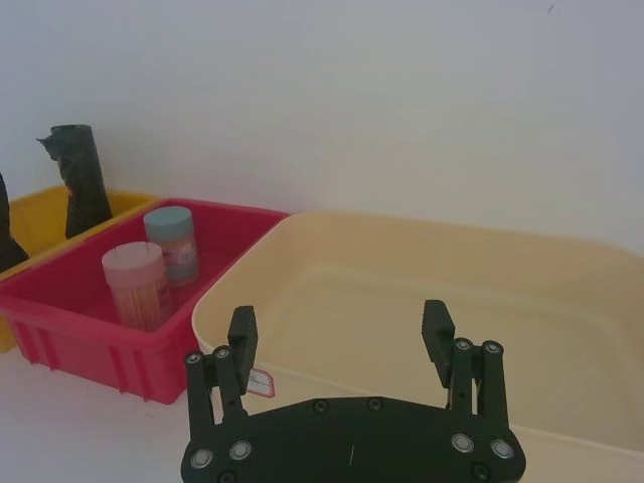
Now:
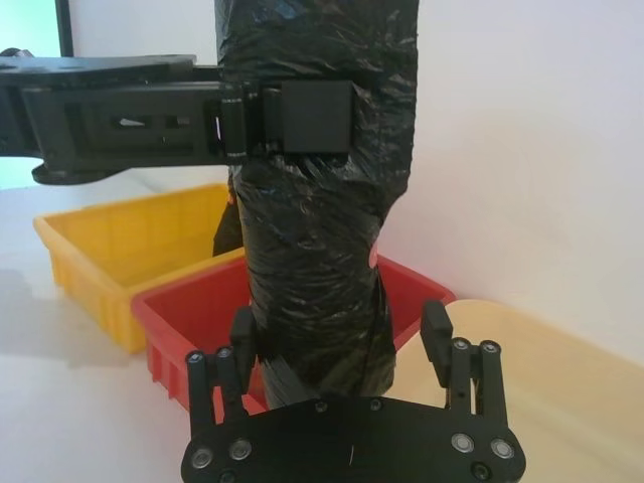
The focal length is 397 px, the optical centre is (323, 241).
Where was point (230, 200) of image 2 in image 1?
[70, 194]
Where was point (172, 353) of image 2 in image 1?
[34, 318]
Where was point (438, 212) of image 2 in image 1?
[257, 152]
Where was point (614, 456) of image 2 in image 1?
[426, 291]
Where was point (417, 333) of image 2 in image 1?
[255, 246]
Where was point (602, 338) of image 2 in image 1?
[398, 211]
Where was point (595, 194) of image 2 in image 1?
[357, 102]
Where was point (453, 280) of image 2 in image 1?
[287, 204]
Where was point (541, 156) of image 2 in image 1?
[313, 83]
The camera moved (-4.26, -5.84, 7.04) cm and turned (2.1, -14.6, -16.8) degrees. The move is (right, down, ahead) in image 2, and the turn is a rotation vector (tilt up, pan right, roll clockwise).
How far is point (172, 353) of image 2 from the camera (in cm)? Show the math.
In image 1: (34, 318)
Lens distortion: small
Without the rotation = (34, 318) rotated by (-2.1, 14.6, 16.8) degrees = (155, 259)
Disparity in y = 259 - 353 = -94 px
Pixels from centre = 259 - 241 = 18 px
Depth = (focal length × move down - pixels from centre × move ahead) / disparity = (397 × (-5.84) - 18 × 7.04) / (-94) = (-2318.48 - 126.72) / (-94) = -2445.2 / (-94) = 26.0 cm
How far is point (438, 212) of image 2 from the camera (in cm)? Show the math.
In image 1: (257, 152)
Lens distortion: small
Without the rotation = (257, 152) rotated by (-2.1, 14.6, 16.8) degrees = (384, 167)
Disparity in x = 384 - 438 = -54 px
Pixels from centre = 384 - 323 = 61 px
Depth = (focal length × move right - pixels from centre × move ahead) / disparity = (397 × (-4.26) - 61 × 7.04) / (-54) = (-1691.22 - 429.44) / (-54) = -2120.66 / (-54) = 39.3 cm
